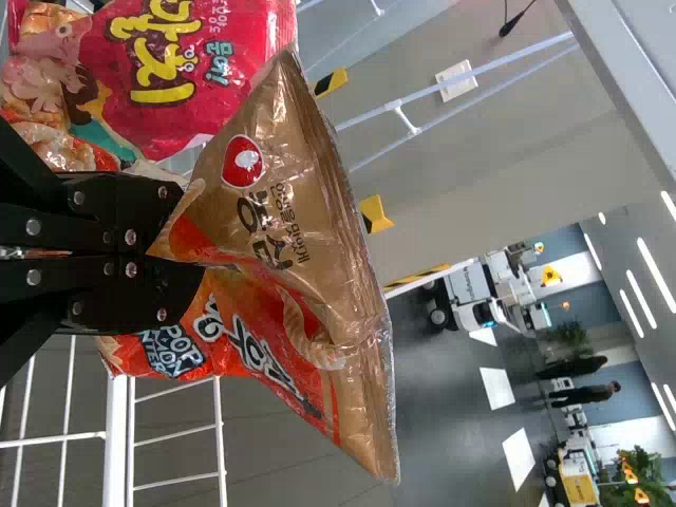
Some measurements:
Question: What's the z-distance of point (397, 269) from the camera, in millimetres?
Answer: 1936 millimetres.

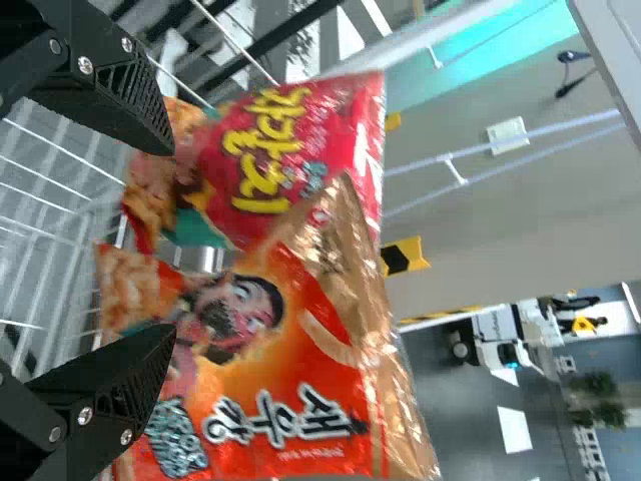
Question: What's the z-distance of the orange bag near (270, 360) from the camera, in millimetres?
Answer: 219 millimetres.

